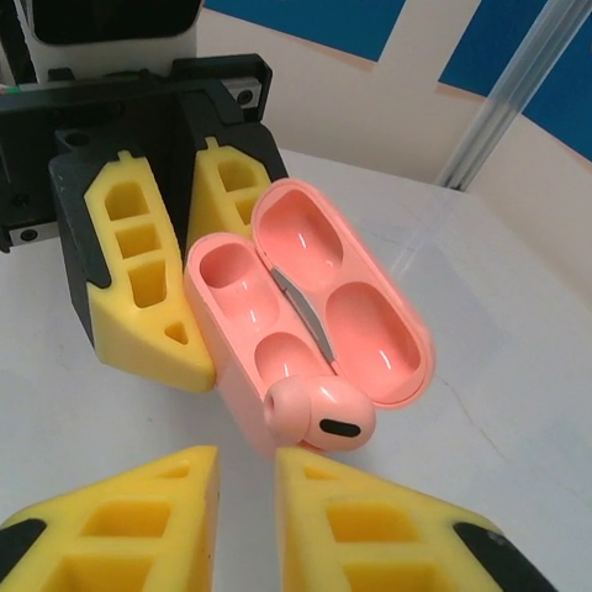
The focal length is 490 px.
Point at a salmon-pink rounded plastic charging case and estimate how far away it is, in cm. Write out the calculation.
Position in the image: (315, 339)
Endpoints: (224, 233), (373, 430)
Span in the image = √((373 − 224)² + (430 − 233)²) = 247 px
True span ≈ 5.8 cm
Distance = focal length × true span / span in the image = 490 × 5.8 / 247 = 11.5 cm
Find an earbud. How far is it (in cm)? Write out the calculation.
Position in the image: (321, 412)
Endpoints: (265, 415), (374, 411)
Span in the image = √((374 − 265)² + (415 − 411)²) = 109 px
True span ≈ 2.3 cm
Distance = focal length × true span / span in the image = 490 × 2.3 / 109 = 10.3 cm
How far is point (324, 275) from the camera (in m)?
0.12
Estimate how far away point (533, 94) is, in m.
0.72
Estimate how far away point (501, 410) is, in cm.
39.5
